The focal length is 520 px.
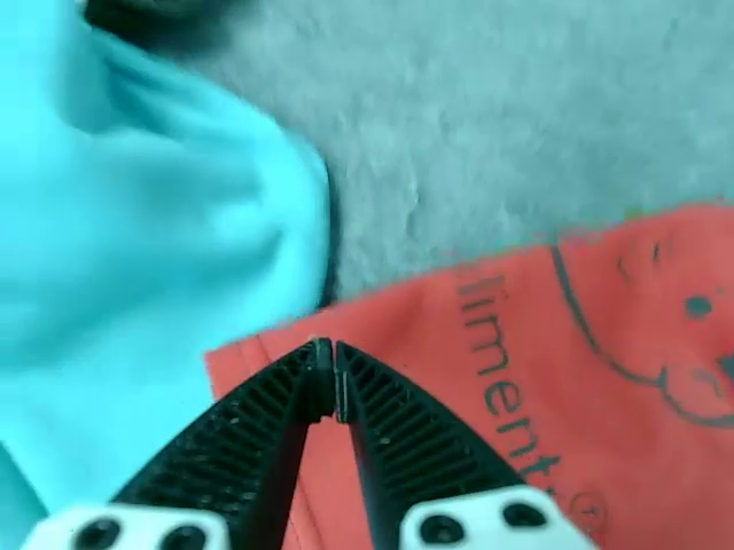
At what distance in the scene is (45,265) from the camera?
169 mm

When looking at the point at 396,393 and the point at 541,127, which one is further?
the point at 541,127

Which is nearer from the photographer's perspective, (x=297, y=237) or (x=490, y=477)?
(x=490, y=477)

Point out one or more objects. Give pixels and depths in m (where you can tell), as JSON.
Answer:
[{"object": "cyan shirt", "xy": [139, 252], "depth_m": 0.175}, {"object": "red shirt", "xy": [515, 377]}]

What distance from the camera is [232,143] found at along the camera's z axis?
18.6cm

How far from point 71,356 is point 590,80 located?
0.208m

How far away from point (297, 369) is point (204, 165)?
0.096m

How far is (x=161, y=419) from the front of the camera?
6.85 inches

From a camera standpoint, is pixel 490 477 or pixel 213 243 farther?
pixel 213 243

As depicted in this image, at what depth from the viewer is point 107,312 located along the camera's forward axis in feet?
0.577

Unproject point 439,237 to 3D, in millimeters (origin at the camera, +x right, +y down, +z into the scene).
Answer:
(31, -11, 185)

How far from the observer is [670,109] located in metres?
0.193

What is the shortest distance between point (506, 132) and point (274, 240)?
0.304 feet

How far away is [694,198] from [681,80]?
0.046 metres

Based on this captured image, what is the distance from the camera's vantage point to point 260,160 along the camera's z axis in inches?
7.26

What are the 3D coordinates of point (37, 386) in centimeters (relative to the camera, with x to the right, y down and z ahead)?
(-10.5, 3.9, 17.5)

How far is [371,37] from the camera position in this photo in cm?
19.9

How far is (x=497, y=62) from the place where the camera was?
196 millimetres
